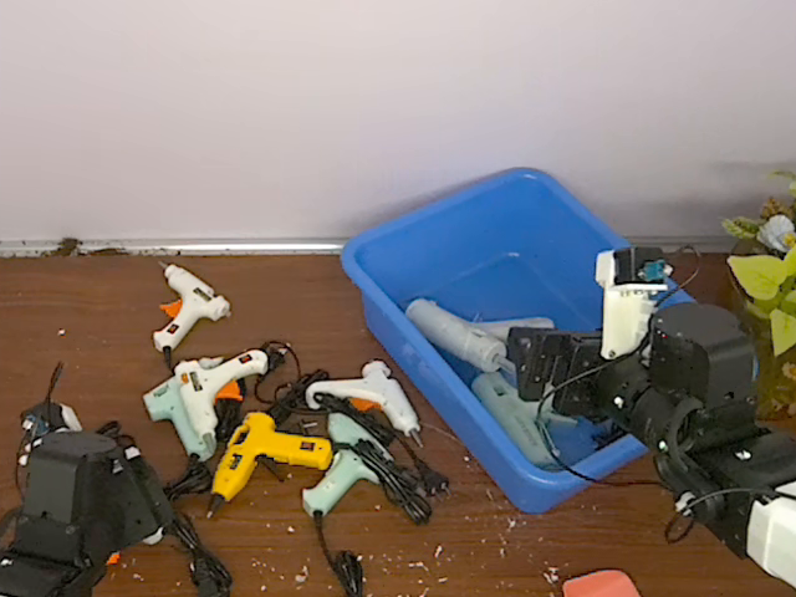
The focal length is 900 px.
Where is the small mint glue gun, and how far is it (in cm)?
(350, 467), 99.7 cm
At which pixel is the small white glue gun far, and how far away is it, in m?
(197, 300), 1.172 m
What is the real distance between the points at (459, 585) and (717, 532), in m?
0.363
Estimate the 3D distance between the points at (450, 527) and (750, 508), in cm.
43.1
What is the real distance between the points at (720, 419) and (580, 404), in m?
0.140
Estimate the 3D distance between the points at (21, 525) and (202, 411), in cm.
36.5
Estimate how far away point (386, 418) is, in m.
1.054
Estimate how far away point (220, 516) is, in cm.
98.4
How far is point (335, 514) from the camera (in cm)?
98.0
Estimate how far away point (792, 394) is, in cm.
105.3
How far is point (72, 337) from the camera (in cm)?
115.6
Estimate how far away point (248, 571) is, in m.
0.948
